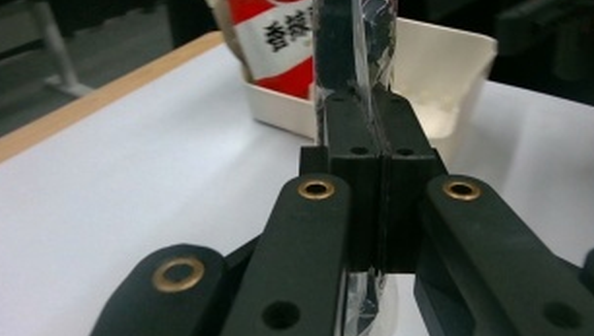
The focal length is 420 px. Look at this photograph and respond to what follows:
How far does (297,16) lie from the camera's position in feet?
1.335

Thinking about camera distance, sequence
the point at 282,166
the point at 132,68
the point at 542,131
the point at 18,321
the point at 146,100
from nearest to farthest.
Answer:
the point at 18,321 < the point at 282,166 < the point at 542,131 < the point at 146,100 < the point at 132,68

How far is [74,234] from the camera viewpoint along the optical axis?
1.139 feet

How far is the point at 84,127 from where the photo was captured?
46.2cm

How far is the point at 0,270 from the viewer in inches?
12.72

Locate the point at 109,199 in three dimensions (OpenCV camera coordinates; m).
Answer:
(-0.158, 0.026, 0.376)

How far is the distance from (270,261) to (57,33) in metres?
1.964

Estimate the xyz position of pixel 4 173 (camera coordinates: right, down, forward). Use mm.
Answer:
(-264, 4, 408)

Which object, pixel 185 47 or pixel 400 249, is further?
pixel 185 47

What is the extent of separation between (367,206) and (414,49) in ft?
1.292

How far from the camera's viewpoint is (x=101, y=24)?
2.423m

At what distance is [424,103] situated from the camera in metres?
0.466

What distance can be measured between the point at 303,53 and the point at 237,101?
0.110m

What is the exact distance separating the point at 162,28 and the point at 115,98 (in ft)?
6.848

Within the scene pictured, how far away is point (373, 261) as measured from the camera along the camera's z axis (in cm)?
9.7

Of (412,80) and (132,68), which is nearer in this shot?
(412,80)

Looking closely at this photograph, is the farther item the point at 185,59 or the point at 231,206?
the point at 185,59

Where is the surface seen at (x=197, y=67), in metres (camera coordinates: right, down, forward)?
(-0.131, -0.135, 0.567)

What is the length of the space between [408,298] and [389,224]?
219 mm

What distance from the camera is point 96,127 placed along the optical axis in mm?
461

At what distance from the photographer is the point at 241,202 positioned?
36.6cm

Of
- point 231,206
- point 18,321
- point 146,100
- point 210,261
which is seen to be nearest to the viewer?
point 210,261

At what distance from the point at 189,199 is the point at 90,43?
7.298 feet
